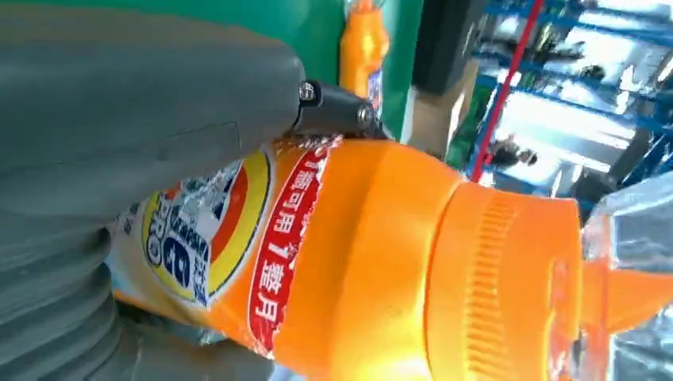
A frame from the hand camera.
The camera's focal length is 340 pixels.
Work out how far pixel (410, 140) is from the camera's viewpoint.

108.0 cm

